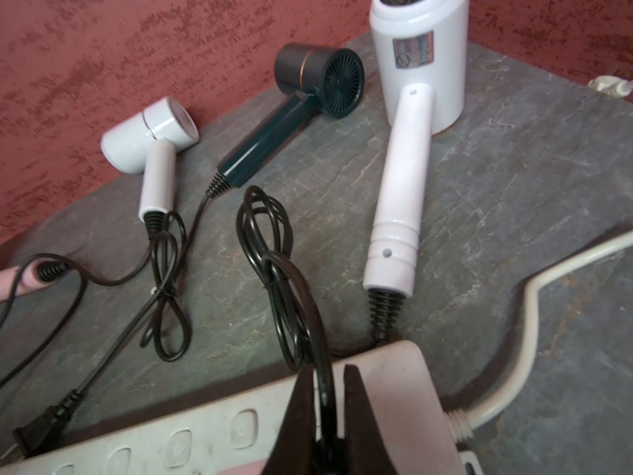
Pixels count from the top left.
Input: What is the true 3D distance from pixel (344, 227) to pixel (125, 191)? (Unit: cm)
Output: Best guess: 37.8 cm.
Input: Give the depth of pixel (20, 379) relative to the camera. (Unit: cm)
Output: Roughly 28.2 cm from the viewpoint.
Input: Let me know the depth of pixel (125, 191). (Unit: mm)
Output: 429 mm or so.
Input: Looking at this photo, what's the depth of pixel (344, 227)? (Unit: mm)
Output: I'd say 237 mm.
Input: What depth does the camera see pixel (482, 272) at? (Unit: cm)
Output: Its depth is about 17.3 cm.
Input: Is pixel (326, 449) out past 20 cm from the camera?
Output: No.
